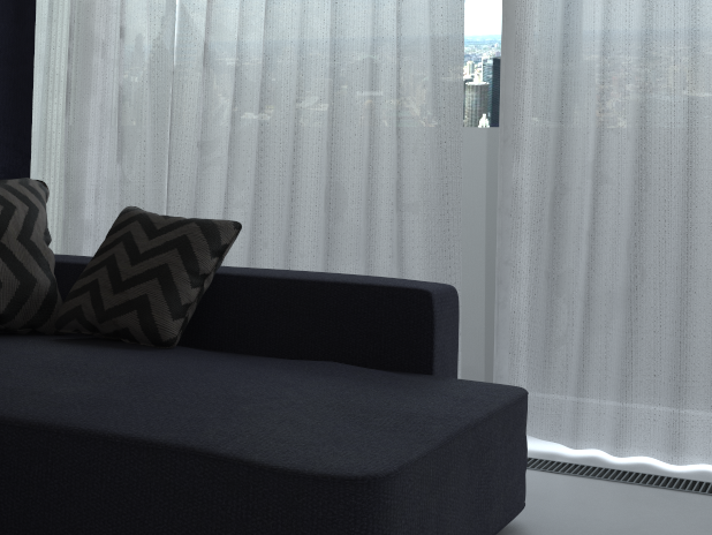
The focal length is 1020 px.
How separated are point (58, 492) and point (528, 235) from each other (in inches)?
61.8

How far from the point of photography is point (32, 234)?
2917 millimetres

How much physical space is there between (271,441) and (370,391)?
0.41m

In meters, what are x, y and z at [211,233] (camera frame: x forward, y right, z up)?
(2.73, -0.38, 0.09)

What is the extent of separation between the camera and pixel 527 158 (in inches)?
118

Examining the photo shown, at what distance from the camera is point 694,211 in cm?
276

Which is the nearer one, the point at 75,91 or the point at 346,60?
the point at 346,60

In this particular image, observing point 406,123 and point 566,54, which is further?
point 406,123

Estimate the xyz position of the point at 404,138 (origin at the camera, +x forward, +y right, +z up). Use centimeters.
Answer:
(318, 15, 40)

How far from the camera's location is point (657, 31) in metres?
2.76

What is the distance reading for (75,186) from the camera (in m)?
3.82

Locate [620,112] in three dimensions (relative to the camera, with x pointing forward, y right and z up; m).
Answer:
(2.88, 0.77, 0.44)

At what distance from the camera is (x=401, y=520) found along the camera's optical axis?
174 cm

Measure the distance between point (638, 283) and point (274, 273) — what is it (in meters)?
1.00

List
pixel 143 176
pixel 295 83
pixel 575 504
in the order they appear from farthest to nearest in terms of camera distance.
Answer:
1. pixel 143 176
2. pixel 295 83
3. pixel 575 504

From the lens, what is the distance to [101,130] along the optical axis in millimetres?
3748

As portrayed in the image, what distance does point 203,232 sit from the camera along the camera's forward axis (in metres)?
2.74

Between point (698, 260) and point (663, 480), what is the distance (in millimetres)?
589

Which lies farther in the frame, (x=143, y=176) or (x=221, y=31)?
(x=143, y=176)

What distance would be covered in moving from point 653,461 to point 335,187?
1.26 metres

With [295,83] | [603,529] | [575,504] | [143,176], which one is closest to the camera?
[603,529]

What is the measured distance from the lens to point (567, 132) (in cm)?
288

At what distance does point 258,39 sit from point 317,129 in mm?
399
